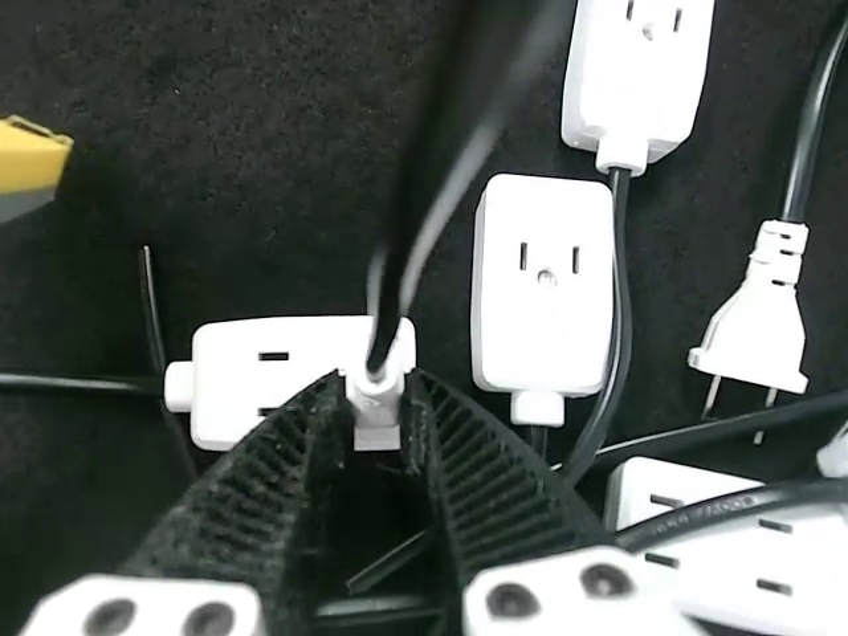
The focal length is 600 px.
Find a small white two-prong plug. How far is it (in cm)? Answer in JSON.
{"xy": [755, 337], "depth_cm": 13.4}
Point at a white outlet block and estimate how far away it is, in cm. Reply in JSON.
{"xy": [252, 365], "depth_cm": 12.9}
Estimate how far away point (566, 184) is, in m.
0.129
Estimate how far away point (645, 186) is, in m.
0.149
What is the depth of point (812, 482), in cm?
11.9
